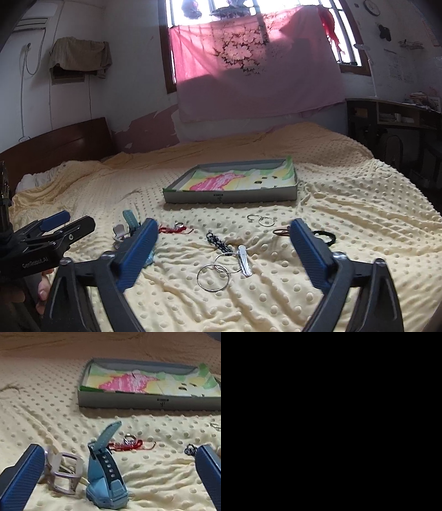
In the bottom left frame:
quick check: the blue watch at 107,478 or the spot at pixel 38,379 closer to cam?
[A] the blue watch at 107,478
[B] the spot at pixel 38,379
A
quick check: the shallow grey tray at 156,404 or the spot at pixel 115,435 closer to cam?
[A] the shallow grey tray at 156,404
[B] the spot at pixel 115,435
B
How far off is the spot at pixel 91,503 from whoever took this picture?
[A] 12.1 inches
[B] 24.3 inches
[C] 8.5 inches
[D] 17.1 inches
C
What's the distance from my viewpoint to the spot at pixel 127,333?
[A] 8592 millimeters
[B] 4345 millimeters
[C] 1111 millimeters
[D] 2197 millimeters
C
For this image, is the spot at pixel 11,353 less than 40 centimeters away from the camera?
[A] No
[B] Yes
A
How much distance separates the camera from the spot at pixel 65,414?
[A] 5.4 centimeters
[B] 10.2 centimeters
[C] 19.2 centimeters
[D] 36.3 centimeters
D
